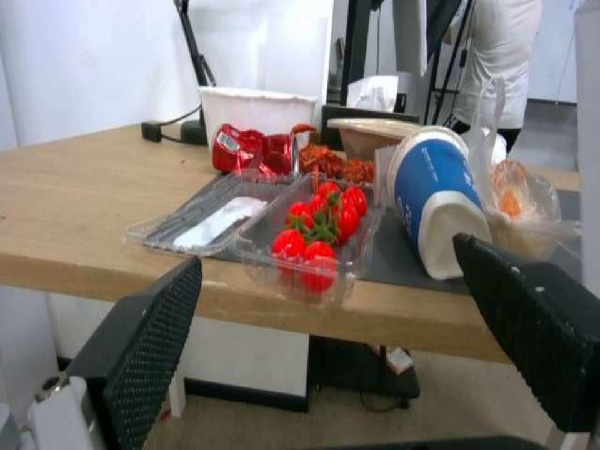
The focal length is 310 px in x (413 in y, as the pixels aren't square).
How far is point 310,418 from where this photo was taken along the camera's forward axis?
1059 millimetres

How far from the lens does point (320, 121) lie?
774 millimetres

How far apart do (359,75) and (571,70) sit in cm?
240.5

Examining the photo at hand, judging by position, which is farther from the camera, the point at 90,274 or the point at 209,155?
the point at 209,155

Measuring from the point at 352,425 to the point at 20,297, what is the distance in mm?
1093

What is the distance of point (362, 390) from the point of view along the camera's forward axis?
43.12 inches

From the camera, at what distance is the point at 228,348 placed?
102.5cm

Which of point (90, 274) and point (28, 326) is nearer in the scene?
point (90, 274)

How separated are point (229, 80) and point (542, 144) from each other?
121.82 inches

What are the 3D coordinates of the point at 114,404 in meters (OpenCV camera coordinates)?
(-0.043, 0.030, 0.069)

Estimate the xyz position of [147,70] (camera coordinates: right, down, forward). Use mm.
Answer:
(-417, -326, 803)

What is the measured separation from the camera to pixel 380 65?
241.9 cm

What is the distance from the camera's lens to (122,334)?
3.09 inches

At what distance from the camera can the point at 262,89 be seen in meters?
0.796

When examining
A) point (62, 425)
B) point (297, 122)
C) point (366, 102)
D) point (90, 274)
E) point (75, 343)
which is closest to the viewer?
point (62, 425)

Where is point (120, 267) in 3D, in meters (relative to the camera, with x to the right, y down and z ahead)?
(-0.138, 0.020, 0.228)

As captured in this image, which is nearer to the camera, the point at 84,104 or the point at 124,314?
the point at 124,314

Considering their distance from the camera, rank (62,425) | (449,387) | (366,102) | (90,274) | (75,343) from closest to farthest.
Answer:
(62,425)
(90,274)
(366,102)
(75,343)
(449,387)

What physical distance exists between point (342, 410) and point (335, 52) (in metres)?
2.008

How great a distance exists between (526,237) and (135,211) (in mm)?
379

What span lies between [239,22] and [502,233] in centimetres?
71.3

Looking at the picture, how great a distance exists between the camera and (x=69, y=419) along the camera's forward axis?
2.41 inches

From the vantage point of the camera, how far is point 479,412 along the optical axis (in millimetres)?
1150
